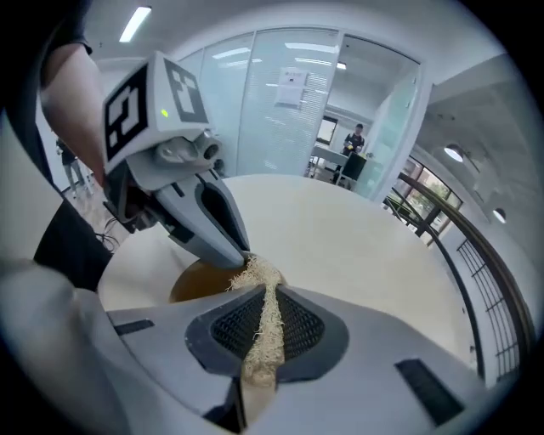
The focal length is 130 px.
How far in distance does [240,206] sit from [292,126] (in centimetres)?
146.2

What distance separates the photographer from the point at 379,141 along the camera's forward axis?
136.0 cm

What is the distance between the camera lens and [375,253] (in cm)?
25.8

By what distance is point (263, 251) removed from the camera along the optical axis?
0.695 feet

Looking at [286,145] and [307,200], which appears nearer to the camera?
[307,200]

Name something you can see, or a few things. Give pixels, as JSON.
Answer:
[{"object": "brown bowl", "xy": [196, 281]}, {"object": "scratchy scrubber", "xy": [262, 278]}]

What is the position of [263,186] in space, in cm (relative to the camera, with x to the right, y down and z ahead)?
(-2.9, -11.2, 41.7)

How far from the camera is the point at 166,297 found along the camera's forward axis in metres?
0.125

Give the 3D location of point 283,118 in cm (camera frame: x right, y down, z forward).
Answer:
(12.6, -118.6, 125.6)

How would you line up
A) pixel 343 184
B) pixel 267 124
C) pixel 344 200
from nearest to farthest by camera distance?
pixel 344 200
pixel 267 124
pixel 343 184

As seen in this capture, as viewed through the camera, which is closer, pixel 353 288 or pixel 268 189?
pixel 353 288

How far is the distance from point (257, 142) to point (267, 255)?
5.715 ft

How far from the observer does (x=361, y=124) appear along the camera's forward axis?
2.461 metres

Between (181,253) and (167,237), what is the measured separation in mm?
50

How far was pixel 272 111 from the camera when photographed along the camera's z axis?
125.1 cm

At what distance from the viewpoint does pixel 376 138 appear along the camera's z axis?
154.5 centimetres

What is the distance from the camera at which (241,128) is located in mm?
1510

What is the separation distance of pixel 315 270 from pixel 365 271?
114 millimetres
